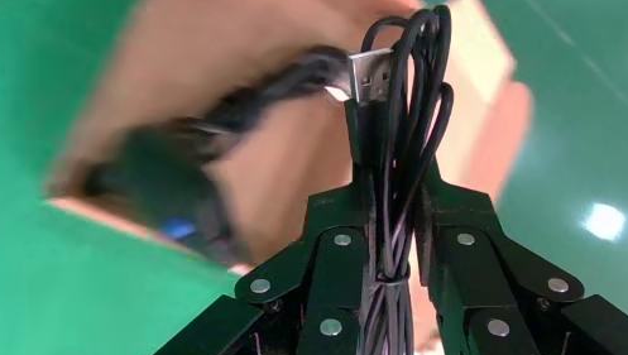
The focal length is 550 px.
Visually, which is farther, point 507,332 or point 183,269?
point 183,269

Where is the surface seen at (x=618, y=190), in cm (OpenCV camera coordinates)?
(41.6, 1.8, 71.7)

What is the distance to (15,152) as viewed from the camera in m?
0.354

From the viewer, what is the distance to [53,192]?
0.363 m

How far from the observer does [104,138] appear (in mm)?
374

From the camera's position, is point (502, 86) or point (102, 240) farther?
point (502, 86)

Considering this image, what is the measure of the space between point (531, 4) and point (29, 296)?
52.4cm

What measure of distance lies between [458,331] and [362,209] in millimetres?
38

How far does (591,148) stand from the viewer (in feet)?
2.186

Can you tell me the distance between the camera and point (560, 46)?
600 mm

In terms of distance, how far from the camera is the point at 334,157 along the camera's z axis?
18.33 inches

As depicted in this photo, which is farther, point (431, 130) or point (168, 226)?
point (168, 226)

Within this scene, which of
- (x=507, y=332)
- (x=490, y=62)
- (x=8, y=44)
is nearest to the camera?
(x=507, y=332)

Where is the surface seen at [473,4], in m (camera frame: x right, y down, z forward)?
(0.139, -0.151, 0.466)

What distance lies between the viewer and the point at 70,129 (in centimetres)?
36.5

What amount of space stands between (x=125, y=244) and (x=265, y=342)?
0.323 meters

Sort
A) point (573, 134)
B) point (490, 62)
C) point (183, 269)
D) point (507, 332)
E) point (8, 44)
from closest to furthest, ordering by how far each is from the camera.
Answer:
1. point (507, 332)
2. point (8, 44)
3. point (183, 269)
4. point (490, 62)
5. point (573, 134)

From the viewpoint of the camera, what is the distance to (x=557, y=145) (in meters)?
0.628

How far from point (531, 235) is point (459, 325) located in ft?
1.933

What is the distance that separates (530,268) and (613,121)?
0.681 meters

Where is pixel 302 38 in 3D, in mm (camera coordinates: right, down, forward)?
(-8, -109, 434)

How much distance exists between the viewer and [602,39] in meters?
0.637

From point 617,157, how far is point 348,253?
28.13 inches
